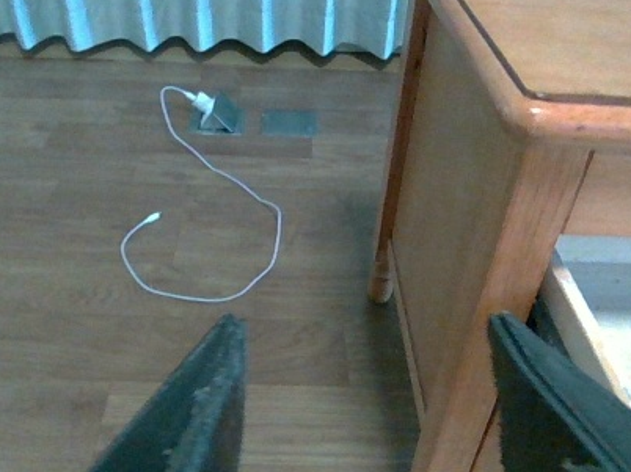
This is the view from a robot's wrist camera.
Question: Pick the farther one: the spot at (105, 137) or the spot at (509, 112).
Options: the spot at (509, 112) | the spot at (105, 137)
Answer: the spot at (105, 137)

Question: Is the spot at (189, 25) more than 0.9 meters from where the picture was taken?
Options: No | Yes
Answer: Yes

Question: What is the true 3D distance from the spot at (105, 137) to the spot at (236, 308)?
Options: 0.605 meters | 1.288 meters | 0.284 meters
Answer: 0.605 meters

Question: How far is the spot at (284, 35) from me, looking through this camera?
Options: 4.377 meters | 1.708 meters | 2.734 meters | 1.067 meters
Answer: 1.708 meters

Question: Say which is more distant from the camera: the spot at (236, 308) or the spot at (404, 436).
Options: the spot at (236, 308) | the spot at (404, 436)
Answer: the spot at (236, 308)

